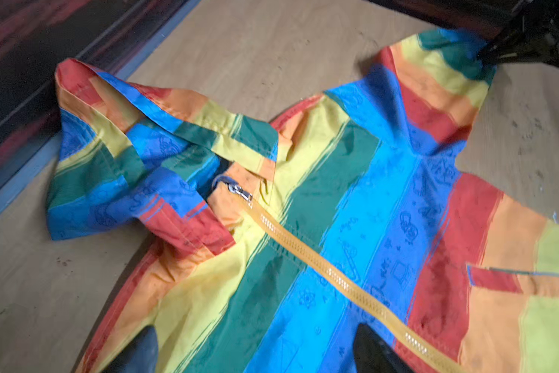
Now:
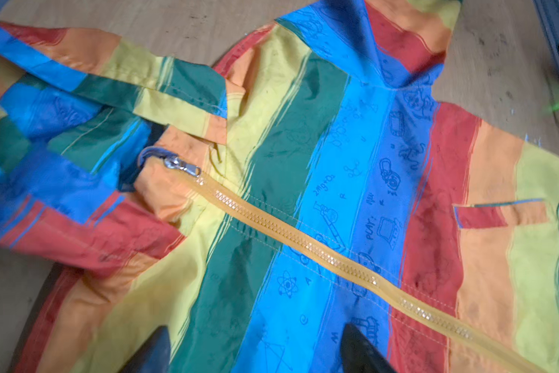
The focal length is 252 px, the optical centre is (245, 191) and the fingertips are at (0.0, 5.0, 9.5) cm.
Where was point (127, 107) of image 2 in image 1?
[207, 146]
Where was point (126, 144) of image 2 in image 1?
[204, 170]
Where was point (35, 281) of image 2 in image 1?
[130, 252]
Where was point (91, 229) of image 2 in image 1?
[185, 222]
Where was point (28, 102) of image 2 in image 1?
[144, 136]
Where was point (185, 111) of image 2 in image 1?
[246, 153]
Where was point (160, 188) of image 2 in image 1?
[223, 204]
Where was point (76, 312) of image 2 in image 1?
[150, 282]
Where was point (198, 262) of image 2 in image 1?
[241, 264]
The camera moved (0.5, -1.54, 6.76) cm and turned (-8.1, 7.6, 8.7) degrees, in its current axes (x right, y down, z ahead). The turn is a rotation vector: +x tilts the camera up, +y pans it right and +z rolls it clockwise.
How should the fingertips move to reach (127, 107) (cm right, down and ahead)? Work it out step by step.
Match in image 1: (207, 146)
Lens distortion: small
Without the rotation = (207, 146) rotated by (8.1, -7.6, -8.7) degrees = (160, 115)
Parallax in x = 160 - 127 = 33 px
Pixels from centre = 160 - 245 = -85 px
Depth = (focal length * move right - pixels from centre * move ahead) / parallax = (252 * 0.5 - (-85) * 6.76) / 33 = (126 - (-574.6)) / 33 = 700.6 / 33 = 21.2 cm
Right of the camera: about -10.0 cm
Down from the camera: about -6.6 cm
Offset = (right, down, depth) - fingertips = (-10.0, -6.6, 21.2) - (0.0, 5.0, 9.5) = (-10.0, -11.6, 11.7) cm
Between the fingers? no
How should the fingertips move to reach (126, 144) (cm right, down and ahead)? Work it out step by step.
Match in image 1: (204, 170)
Lens distortion: small
Without the rotation = (204, 170) rotated by (8.1, -7.6, -8.7) degrees = (162, 142)
Parallax in x = 162 - 126 = 36 px
Pixels from centre = 162 - 245 = -83 px
Depth = (focal length * move right - pixels from centre * move ahead) / parallax = (252 * 0.5 - (-83) * 6.76) / 36 = (126 - (-561.08)) / 36 = 687.08 / 36 = 19.1 cm
Right of the camera: about -9.1 cm
Down from the camera: about -3.3 cm
Offset = (right, down, depth) - fingertips = (-9.1, -3.3, 19.1) - (0.0, 5.0, 9.5) = (-9.1, -8.3, 9.6) cm
Between the fingers? no
